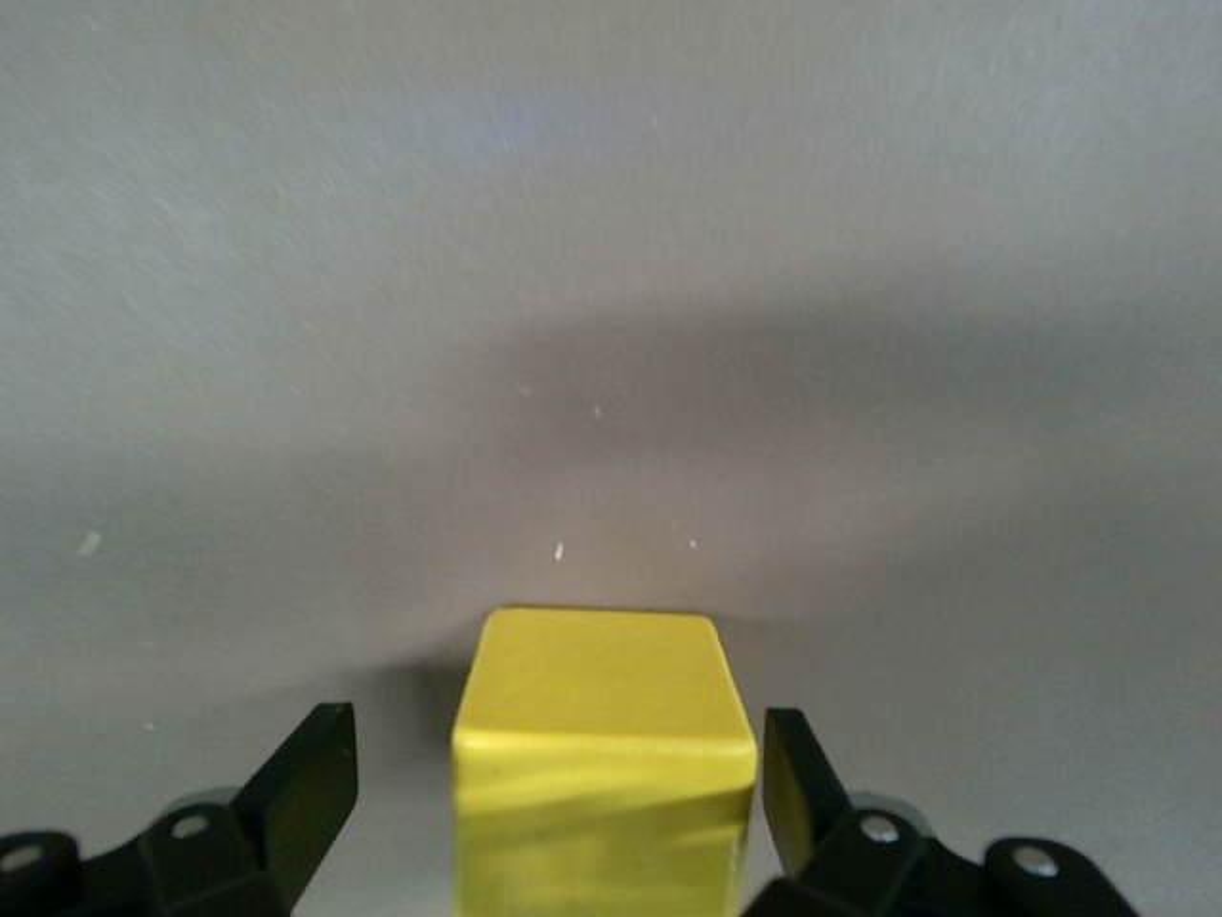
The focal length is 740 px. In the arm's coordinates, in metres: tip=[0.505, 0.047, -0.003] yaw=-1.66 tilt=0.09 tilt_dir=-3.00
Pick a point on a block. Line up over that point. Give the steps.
Block: pixel (602, 763)
Going straight down, the gripper lands at: (567, 730)
Gap right in the image ≈ 0.007 m
Gap up in the image ≈ 0.019 m, ignoring height (the point only appears below the landing spot because of the viewpoint)
Image right, in the arm's axes = (cos(yaw), sin(yaw)) = (cos(-1.66), sin(-1.66)) = (-0.089, -0.996)
Image up, in the arm's axes = (-sin(yaw), cos(yaw)) = (0.996, -0.089)
Move = gap right · image right + gap up · image up = 0.007 · (-0.089, -0.996) + 0.019 · (0.996, -0.089) = (0.018, -0.009) m
Goal = tip + move = (0.505, 0.047) + (0.018, -0.009) = (0.523, 0.038) m
Distance to move = √(0.018² + (-0.009)²) = 0.02012 m
Lined up already (within 0.02 m)? 0.02012 ≥ 0.02, so no
